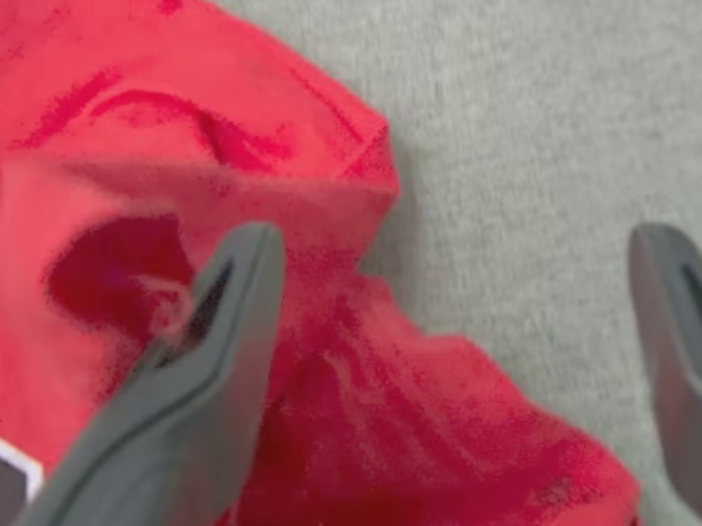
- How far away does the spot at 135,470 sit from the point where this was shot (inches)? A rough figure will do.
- 3 inches
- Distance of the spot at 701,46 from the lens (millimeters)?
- 197 millimeters
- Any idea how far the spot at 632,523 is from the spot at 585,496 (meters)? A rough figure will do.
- 0.01 meters
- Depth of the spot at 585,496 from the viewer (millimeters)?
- 148 millimeters
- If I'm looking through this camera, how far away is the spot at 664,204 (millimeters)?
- 178 millimeters
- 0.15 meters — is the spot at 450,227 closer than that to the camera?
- nope
